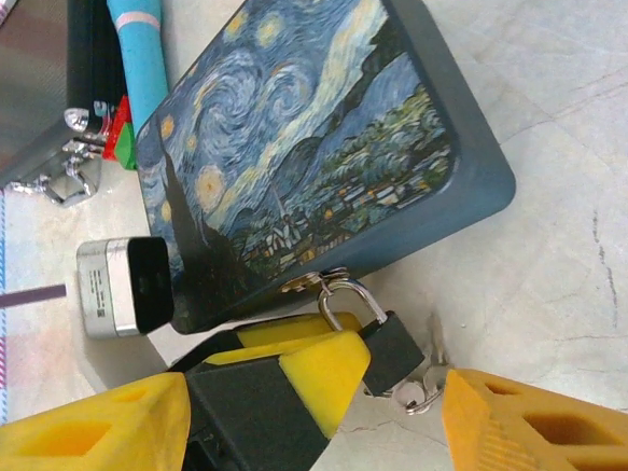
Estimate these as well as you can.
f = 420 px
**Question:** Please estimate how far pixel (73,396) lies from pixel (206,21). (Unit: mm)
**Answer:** 437

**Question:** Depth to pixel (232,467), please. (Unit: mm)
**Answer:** 154

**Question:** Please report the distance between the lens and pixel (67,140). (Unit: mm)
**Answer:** 389

